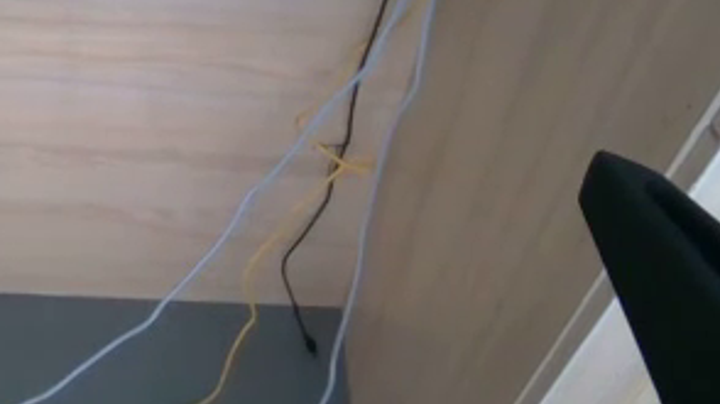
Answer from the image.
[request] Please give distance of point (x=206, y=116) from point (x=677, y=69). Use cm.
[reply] About 62.7 cm.
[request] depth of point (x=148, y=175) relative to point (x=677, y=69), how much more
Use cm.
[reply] About 56.8 cm.
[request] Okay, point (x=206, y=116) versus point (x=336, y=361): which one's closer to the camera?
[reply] Point (x=206, y=116).
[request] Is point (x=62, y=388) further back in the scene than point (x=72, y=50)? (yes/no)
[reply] Yes.
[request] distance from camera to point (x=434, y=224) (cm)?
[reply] About 87.6 cm.
